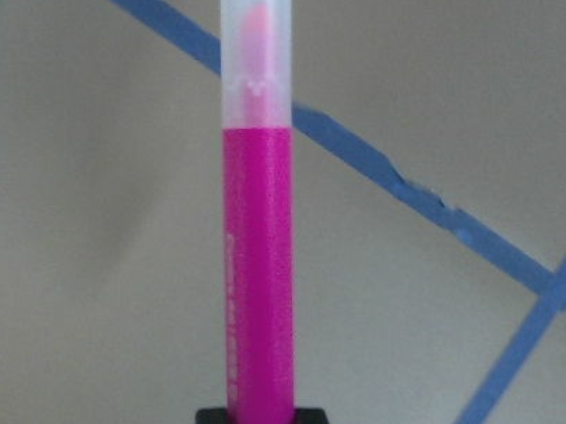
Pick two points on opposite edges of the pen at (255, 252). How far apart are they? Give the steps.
True span ~ 1.4 cm
Opposite edges: (226, 253), (291, 252)
Apparent span = sqrt((291 - 226)**2 + (253 - 252)**2) = 65 px
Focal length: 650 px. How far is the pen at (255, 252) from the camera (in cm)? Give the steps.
Depth = focal length * true span / apparent span = 650 * 1.4 / 65 = 14.0 cm
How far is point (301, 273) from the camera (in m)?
0.234
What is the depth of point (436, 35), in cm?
22.8
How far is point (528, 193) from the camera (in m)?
0.239
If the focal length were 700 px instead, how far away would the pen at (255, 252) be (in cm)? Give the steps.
Depth = focal length * true span / apparent span = 700 * 1.4 / 65 = 15.1 cm
